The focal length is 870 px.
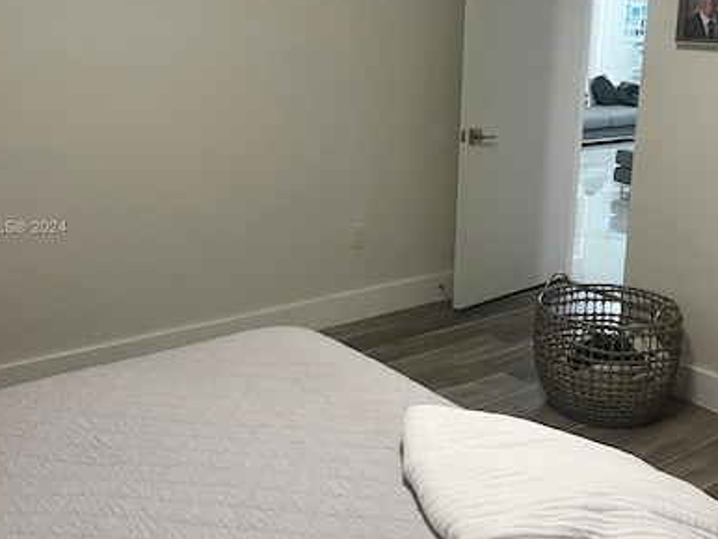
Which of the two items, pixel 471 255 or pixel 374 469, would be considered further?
pixel 471 255

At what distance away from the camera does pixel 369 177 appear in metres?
4.04

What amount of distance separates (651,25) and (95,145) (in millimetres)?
2137

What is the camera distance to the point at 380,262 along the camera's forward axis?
421 cm

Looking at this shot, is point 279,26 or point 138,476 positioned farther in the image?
point 279,26

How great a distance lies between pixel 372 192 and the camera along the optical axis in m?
4.07

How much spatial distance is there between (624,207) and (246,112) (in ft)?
13.6

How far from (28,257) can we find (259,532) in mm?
2021

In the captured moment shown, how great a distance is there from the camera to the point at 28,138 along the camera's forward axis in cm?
309

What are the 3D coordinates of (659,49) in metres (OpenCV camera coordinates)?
(1.15, -0.84, 3.21)

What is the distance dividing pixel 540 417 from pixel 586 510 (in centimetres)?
184

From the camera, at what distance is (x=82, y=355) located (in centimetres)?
342

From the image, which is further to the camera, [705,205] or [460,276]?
[460,276]

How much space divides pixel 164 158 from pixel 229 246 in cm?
48

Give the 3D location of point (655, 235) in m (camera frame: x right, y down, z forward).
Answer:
(1.18, -0.14, 3.38)

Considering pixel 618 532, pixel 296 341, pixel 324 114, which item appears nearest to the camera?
pixel 618 532

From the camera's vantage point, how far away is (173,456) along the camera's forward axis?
1.77m

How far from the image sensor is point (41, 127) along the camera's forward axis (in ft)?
10.2

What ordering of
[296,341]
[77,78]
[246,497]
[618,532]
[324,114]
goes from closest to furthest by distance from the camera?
[618,532] → [246,497] → [296,341] → [77,78] → [324,114]

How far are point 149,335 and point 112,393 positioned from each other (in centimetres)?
157

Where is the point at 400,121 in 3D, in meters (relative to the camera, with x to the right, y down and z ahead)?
(0.20, -0.70, 4.07)

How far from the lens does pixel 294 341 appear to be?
7.75 feet

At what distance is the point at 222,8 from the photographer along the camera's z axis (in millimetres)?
3408
